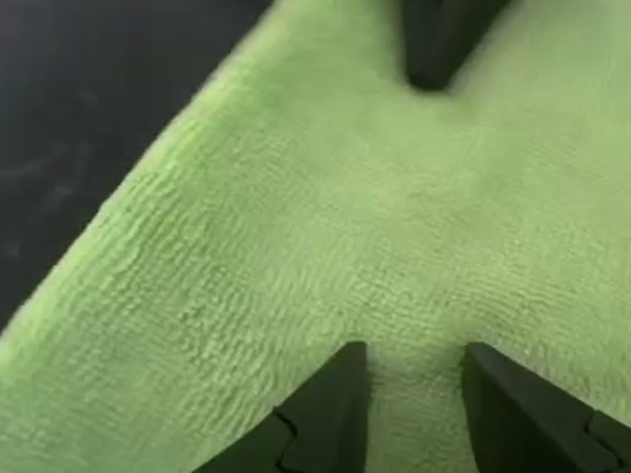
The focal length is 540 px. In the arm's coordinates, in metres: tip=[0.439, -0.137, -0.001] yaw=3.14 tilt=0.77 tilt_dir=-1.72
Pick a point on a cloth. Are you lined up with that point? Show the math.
Cloth: at (412, 364)
Going straight down, the gripper lands at: (414, 375)
Error right in the picture ≈ 0.000 m
Error up in the picture ≈ 0.002 m
Picture right, in the arm's axes = (cos(yaw), sin(yaw)) = (cos(3.14), sin(3.14)) = (-1.000, 0.002)
Picture up, in the arm's axes = (-sin(yaw), cos(yaw)) = (-0.002, -1.000)
Move = error right × picture right + error up × picture up = 0.000 × (-1.000, 0.002) + 0.002 × (-0.002, -1.000) = (0.000, -0.002) m
Goal = tip + move = (0.439, -0.137) + (0.000, -0.002) = (0.439, -0.139) m
Length of the move = √(0.000² + (-0.002)²) = 0.002 m
Lined up (within 0.02 m)? 0.002 < 0.02, so yes
